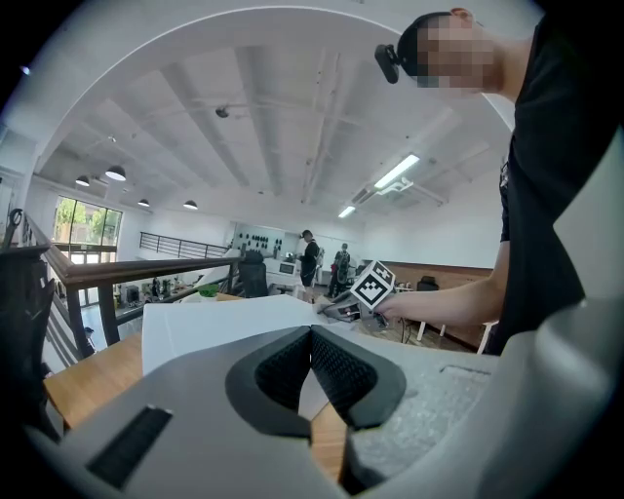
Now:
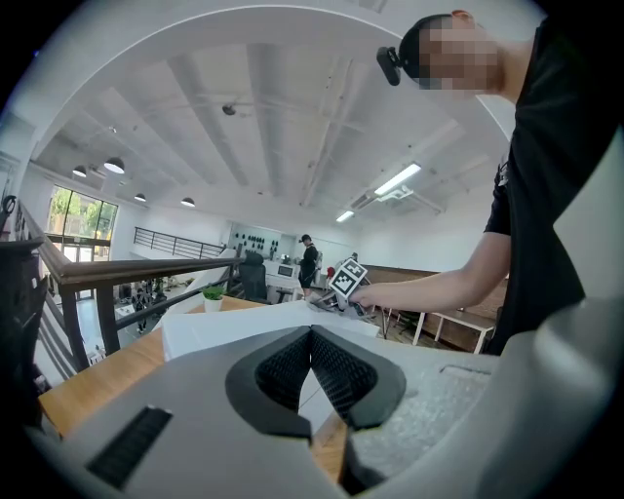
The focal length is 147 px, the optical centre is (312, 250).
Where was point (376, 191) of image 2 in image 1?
[376, 184]
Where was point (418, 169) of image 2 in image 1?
[417, 159]
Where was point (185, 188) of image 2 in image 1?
[187, 191]
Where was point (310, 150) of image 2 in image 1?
[307, 147]
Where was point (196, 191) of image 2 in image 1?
[198, 194]
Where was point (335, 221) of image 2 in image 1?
[338, 217]
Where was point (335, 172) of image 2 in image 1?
[334, 168]
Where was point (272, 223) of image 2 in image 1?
[274, 222]
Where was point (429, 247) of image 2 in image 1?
[432, 239]
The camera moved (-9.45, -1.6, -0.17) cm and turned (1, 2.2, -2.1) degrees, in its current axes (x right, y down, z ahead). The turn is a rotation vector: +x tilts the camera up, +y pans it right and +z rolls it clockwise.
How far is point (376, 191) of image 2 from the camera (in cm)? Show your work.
Match in image 1: (376, 184)
Lens distortion: too large to triangulate
Depth: about 290.5 cm
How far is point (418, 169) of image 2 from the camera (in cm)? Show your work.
Match in image 1: (417, 159)
Lens distortion: too large to triangulate
Depth: about 191.6 cm
